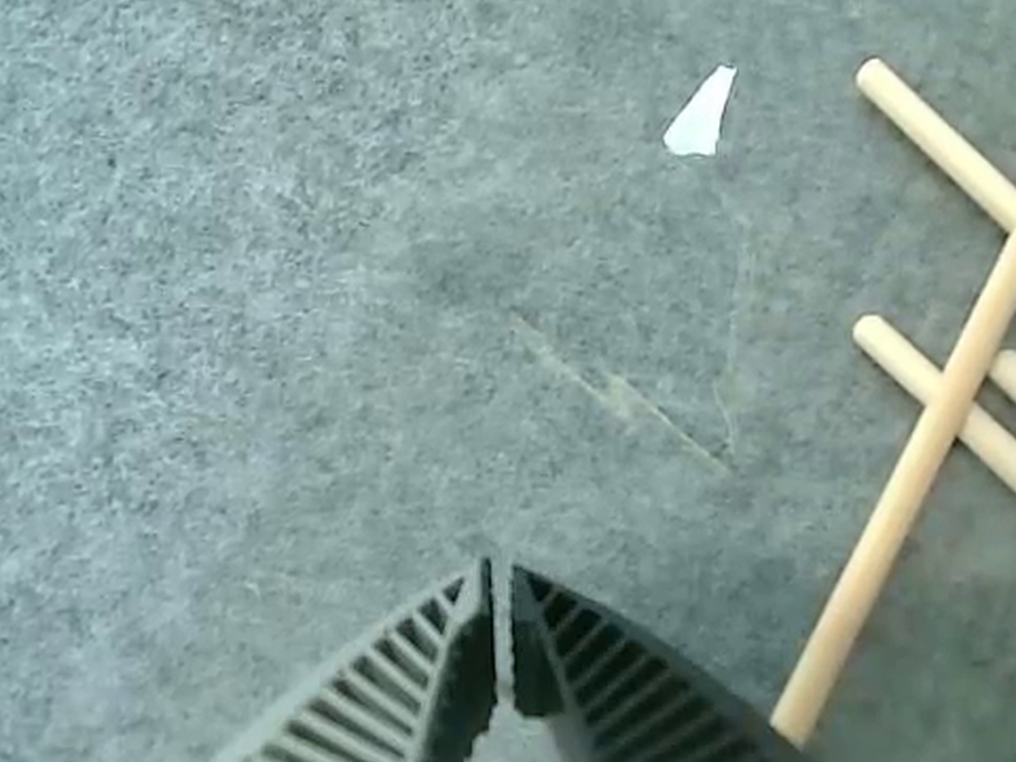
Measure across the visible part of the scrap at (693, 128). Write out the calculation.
True size ≈ 1.2 cm
Endpoints: (686, 156), (706, 80)
Size in pixels = √((706 − 686)² + (156 − 80)²) = 79 px
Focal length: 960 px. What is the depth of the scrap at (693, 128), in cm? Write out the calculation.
Distance = focal length × true size ÷ size in pixels = 960 × 1.2 ÷ 79 = 14.6 cm
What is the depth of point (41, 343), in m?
0.155
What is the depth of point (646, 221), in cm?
14.7
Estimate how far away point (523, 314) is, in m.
0.147
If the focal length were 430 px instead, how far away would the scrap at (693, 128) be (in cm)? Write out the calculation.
Distance = focal length × true size ÷ size in pixels = 430 × 1.2 ÷ 79 = 6.5 cm
